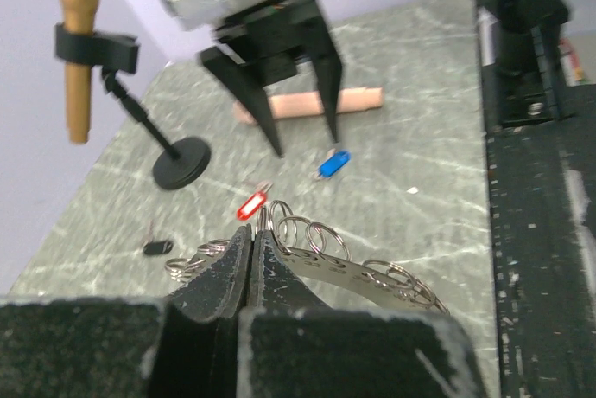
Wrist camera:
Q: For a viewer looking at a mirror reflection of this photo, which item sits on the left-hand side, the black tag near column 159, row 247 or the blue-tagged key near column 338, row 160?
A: the blue-tagged key
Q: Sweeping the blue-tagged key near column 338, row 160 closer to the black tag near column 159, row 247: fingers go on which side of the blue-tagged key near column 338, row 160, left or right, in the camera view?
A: right
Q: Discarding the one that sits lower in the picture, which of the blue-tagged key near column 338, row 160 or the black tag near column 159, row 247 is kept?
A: the blue-tagged key
